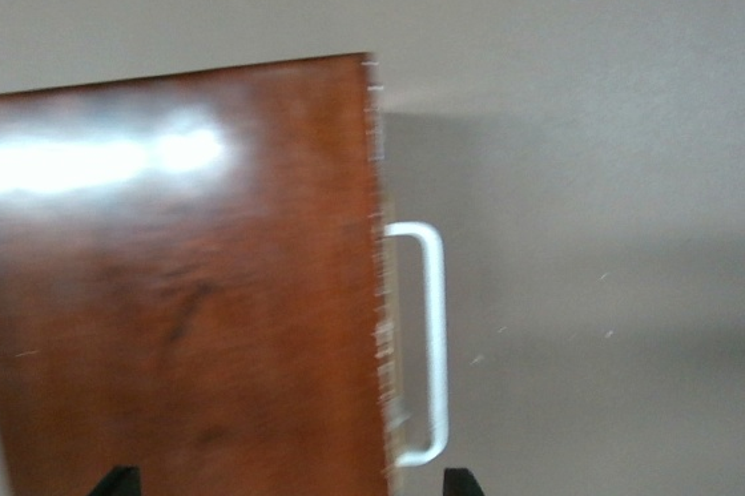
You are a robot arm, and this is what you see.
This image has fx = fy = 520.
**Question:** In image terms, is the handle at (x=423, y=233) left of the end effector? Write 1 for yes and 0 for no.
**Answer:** 0

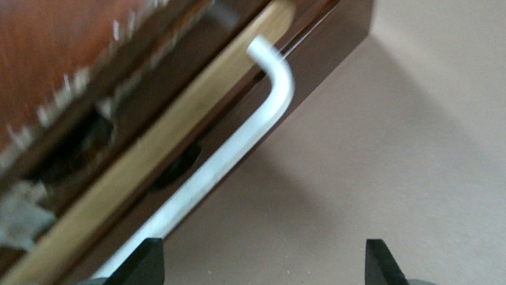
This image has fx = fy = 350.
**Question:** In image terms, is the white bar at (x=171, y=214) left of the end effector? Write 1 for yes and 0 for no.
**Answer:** 1

